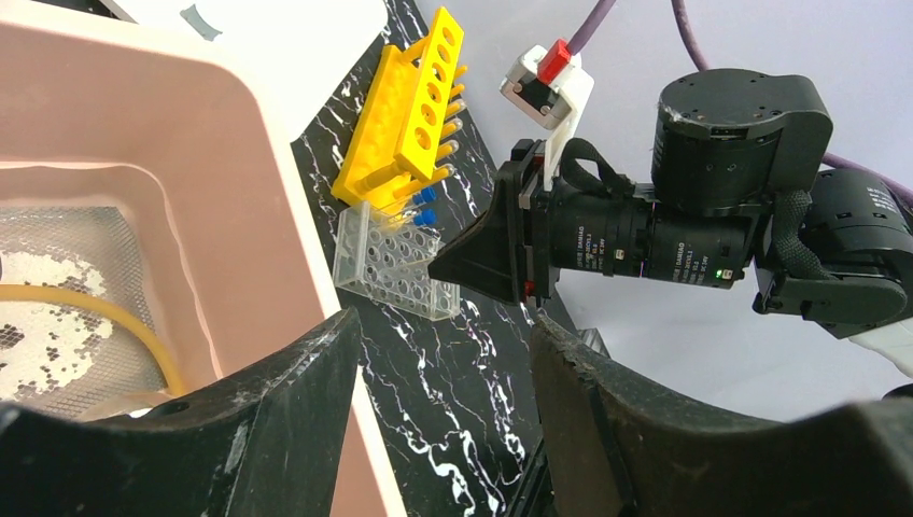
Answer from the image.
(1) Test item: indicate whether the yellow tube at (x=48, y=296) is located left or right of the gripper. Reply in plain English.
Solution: With respect to the fingers, the yellow tube at (x=48, y=296) is located on the left.
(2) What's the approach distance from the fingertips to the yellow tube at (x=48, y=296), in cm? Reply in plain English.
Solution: The yellow tube at (x=48, y=296) lies ahead of the gripper tips, along the gripper axis, by 5.4 centimeters.
